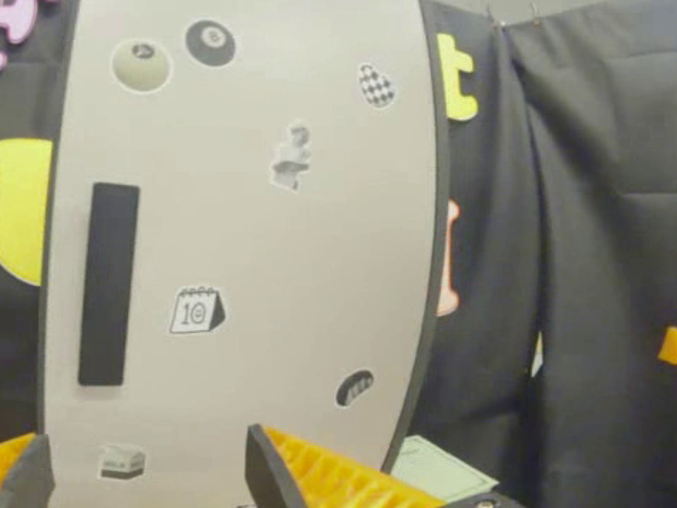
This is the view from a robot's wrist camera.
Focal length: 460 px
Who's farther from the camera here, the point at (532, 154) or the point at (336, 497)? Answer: The point at (532, 154)
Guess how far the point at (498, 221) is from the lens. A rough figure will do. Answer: 90 cm
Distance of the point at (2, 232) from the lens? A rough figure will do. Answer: 69 cm
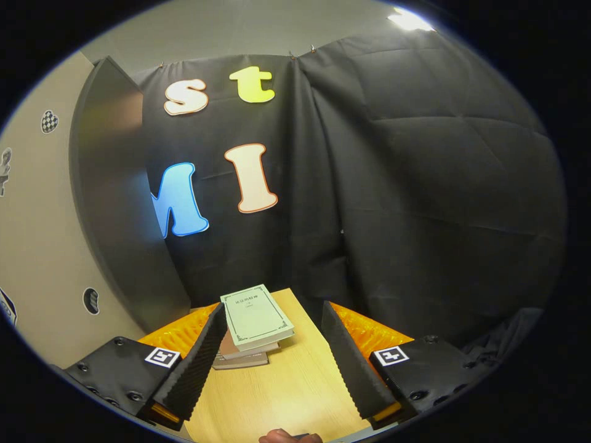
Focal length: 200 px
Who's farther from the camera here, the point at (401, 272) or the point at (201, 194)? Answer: The point at (201, 194)
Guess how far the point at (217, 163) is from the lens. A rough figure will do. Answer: 64 cm
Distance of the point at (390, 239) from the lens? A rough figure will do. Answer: 56 cm
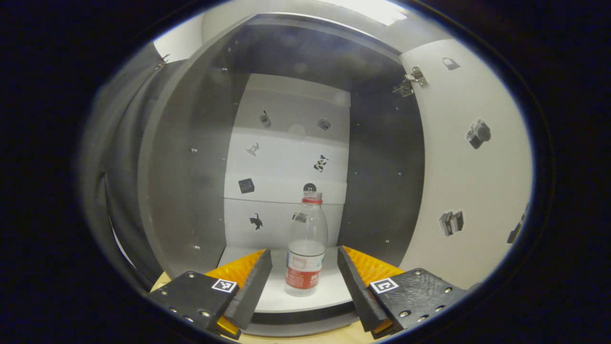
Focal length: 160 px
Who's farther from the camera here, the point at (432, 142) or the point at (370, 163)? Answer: The point at (370, 163)
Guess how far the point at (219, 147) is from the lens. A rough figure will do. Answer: 30 cm
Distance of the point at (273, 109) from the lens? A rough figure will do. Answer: 43 cm
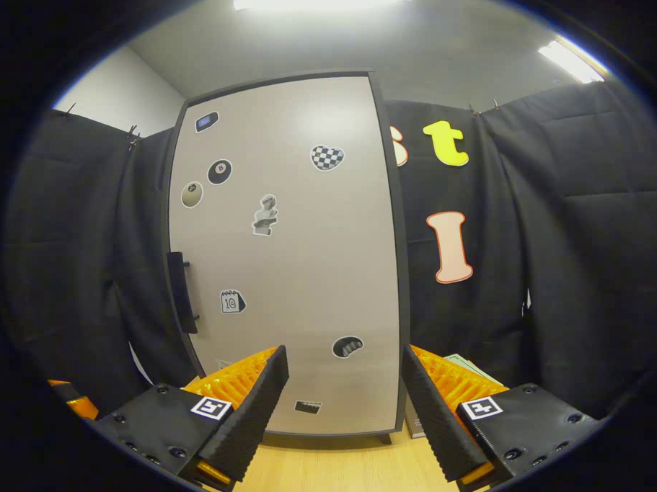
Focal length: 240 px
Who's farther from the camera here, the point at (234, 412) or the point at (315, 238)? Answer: The point at (315, 238)
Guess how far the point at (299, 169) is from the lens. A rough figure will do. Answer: 30 cm
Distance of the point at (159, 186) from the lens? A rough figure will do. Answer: 84 cm
